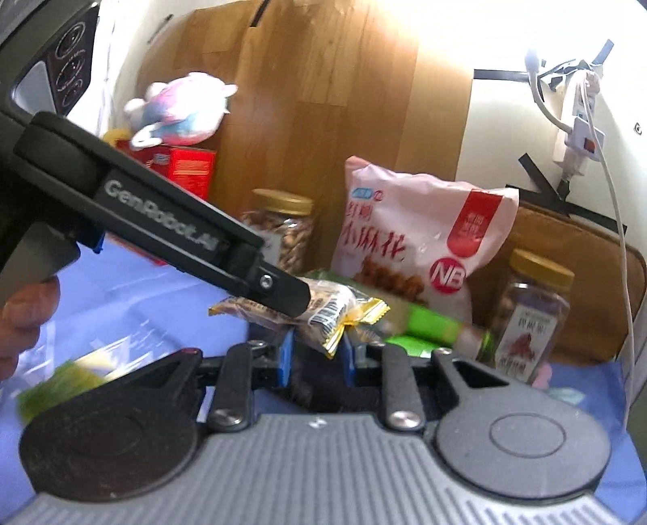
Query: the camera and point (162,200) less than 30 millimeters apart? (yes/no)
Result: no
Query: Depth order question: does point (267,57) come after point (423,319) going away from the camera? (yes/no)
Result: yes
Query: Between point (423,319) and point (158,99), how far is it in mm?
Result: 499 millimeters
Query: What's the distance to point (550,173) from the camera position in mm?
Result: 317 millimeters
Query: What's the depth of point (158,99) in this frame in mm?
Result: 388 millimeters
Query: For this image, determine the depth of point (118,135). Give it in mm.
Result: 493 millimeters
